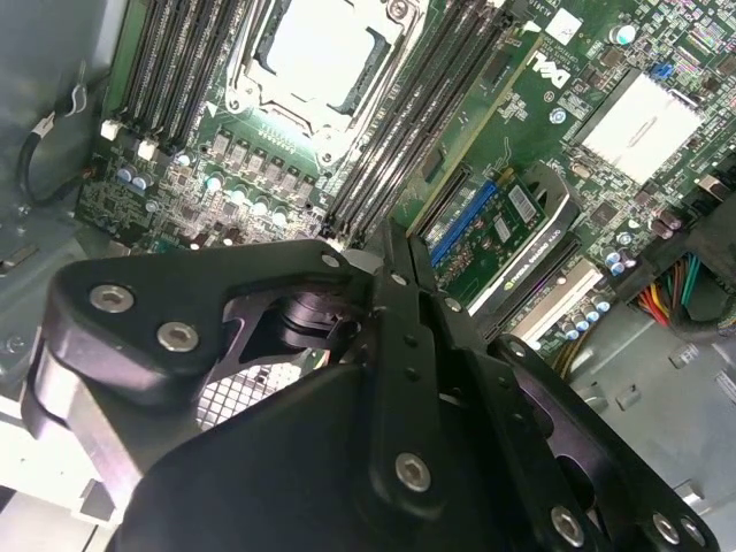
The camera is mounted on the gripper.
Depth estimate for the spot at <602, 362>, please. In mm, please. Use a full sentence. The spot at <602, 362> lies at roughly 289 mm from the camera.
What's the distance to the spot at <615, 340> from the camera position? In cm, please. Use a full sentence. The spot at <615, 340> has a depth from the camera of 28.6 cm.
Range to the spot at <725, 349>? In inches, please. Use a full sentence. The spot at <725, 349> sits 8.8 in from the camera.
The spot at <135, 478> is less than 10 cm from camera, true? yep
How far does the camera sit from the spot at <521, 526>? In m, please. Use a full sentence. The z-distance from the camera to the spot at <521, 526> is 0.066 m.
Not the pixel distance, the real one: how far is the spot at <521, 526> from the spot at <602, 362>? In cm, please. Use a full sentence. From the spot at <521, 526> to the spot at <602, 362> it is 25.7 cm.
